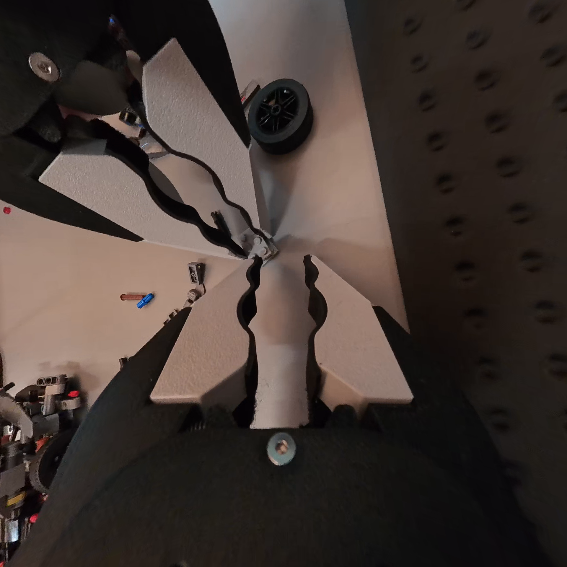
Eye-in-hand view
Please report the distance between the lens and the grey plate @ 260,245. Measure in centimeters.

Approx. 16.0 cm.

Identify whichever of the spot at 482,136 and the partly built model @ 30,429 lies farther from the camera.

The partly built model @ 30,429.

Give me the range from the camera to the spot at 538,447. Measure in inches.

Approx. 3.8 in.

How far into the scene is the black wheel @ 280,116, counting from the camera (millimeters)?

Approx. 152 mm.

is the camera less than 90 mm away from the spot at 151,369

Yep.

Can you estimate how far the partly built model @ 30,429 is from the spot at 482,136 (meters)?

Approx. 0.339 m.

